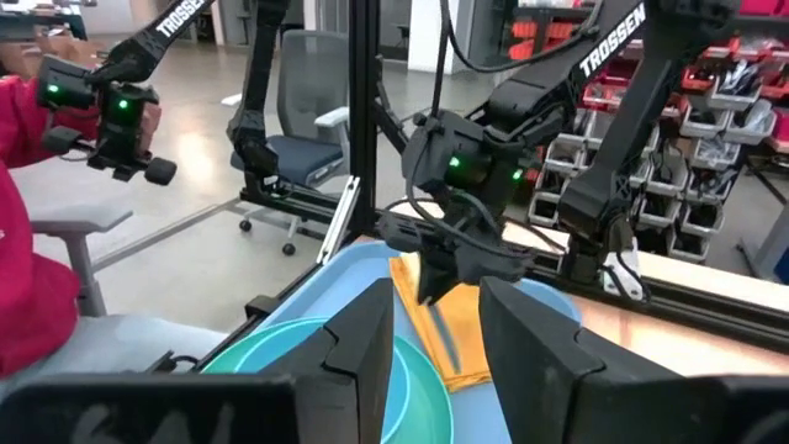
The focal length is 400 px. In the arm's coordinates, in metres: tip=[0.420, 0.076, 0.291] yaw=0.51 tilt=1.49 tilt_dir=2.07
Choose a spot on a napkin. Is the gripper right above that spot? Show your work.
Napkin: at (466, 323)
Where the gripper would land: below the picture
Offset right in the picture ≈ 0.092 m
Offset up in the picture ≈ 0.308 m
Picture right, in the arm's axes = (cos(yaw), sin(yaw)) = (cos(0.51), sin(0.51)) = (0.873, 0.488)
Picture up, in the arm's axes = (-sin(yaw), cos(yaw)) = (-0.488, 0.873)
Move = offset right × picture right + offset up × picture up = 0.092 × (0.873, 0.488) + 0.308 × (-0.488, 0.873) = (-0.070, 0.314) m
Target = tip + move = (0.420, 0.076) + (-0.070, 0.314) = (0.350, 0.390) m
Distance to move = √((-0.070)² + 0.314²) = 0.322 m
Lined up (within 0.02 m)? 0.322 ≥ 0.02, so no
